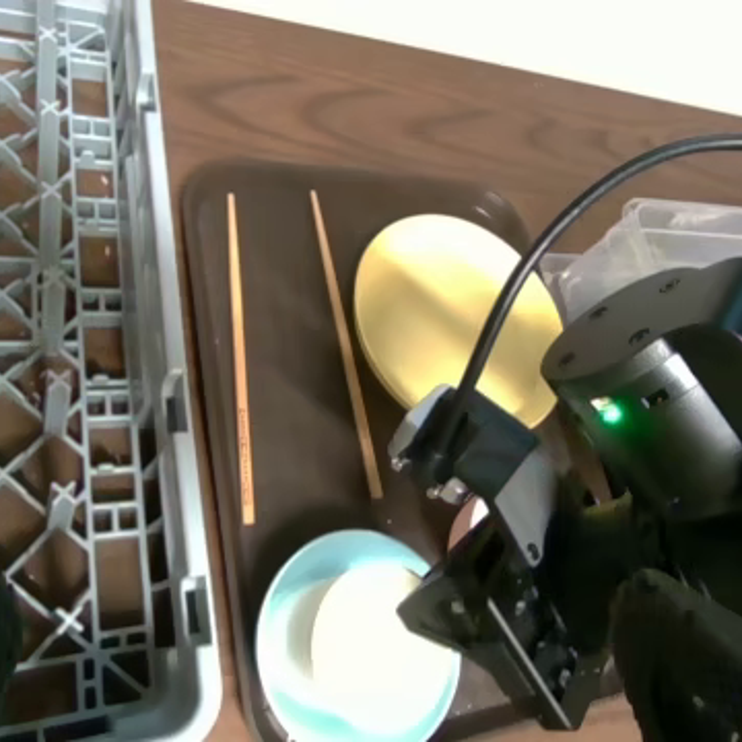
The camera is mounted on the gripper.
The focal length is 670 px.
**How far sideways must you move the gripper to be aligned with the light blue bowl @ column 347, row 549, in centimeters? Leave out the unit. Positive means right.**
+2

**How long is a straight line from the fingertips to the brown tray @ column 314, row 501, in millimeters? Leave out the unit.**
337

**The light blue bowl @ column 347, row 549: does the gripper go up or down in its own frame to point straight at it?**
down

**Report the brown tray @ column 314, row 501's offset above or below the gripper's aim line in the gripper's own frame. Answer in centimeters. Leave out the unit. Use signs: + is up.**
-19

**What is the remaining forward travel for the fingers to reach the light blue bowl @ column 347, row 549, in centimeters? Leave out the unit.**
23

